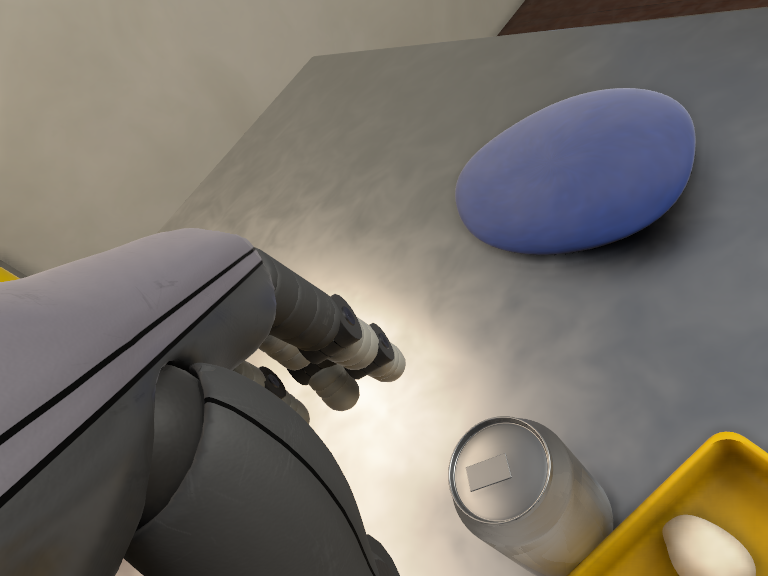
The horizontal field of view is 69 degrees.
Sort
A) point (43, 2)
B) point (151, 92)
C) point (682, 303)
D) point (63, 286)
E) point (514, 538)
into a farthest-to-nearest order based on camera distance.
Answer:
point (151, 92), point (43, 2), point (682, 303), point (514, 538), point (63, 286)

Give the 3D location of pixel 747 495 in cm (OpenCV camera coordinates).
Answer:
(19.9, 11.4, 30.7)

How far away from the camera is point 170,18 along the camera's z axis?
175.7 cm

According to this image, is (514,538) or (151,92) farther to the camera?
(151,92)

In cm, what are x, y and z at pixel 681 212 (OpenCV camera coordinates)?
(23.5, -6.0, 44.3)

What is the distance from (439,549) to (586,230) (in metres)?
0.269

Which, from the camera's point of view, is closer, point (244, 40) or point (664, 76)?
point (664, 76)

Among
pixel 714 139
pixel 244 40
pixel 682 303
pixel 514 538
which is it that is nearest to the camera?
pixel 514 538

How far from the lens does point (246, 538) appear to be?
0.240 feet

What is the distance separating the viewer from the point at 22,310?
61 mm

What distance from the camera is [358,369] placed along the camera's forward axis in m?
0.181

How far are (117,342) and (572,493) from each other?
268 millimetres

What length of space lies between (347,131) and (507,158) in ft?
1.169

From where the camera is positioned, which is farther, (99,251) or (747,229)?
(99,251)

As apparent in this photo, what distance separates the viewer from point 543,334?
1.470 feet

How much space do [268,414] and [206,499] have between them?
0.014m

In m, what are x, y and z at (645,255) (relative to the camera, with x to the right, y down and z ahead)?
(0.205, -0.025, 0.438)

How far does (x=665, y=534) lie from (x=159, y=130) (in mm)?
1872

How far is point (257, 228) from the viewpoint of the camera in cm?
84.0

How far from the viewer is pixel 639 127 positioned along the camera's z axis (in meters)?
0.479

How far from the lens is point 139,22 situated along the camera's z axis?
1.709 metres

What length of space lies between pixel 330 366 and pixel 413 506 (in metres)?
0.266

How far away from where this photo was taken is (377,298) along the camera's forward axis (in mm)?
589
